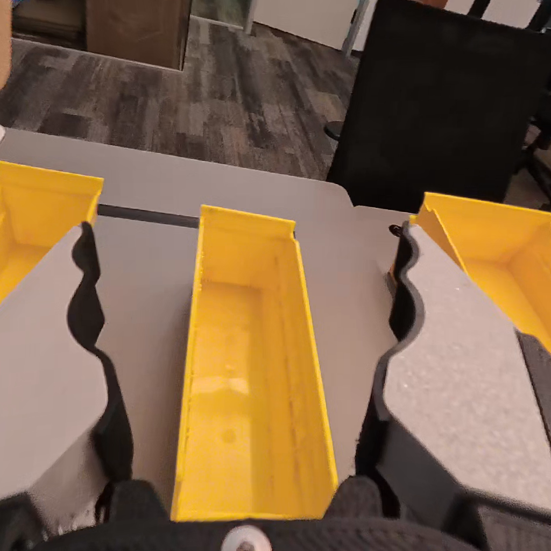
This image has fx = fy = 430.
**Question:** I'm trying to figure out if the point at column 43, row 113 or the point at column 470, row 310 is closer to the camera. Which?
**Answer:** point at column 470, row 310

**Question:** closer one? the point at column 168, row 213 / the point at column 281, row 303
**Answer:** point at column 281, row 303

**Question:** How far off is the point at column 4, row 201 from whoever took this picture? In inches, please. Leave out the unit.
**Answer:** 17.1

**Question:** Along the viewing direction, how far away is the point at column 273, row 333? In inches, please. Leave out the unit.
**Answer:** 18.3

